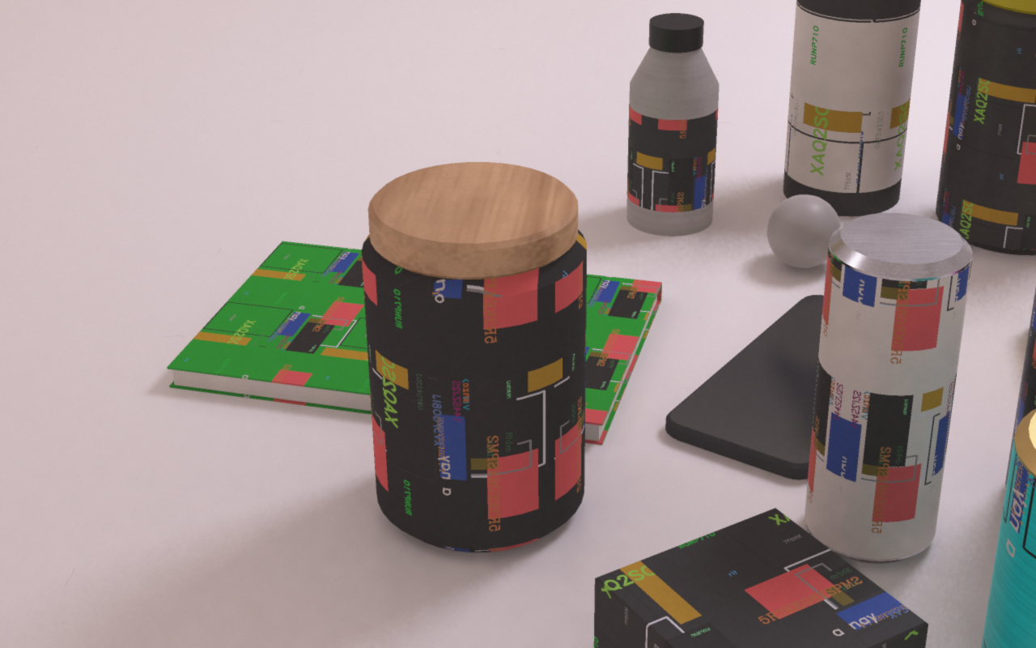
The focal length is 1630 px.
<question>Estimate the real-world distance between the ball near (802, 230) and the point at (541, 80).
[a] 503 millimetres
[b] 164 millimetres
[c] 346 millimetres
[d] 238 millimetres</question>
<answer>c</answer>
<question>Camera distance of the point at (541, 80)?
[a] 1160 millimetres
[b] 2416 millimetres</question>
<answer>a</answer>
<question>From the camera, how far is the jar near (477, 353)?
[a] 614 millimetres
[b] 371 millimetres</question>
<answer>a</answer>
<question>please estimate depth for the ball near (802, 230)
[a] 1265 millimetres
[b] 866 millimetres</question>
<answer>b</answer>
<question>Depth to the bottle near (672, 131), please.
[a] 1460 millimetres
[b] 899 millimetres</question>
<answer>b</answer>
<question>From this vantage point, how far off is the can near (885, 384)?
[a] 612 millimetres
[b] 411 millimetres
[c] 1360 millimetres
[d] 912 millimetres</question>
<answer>a</answer>
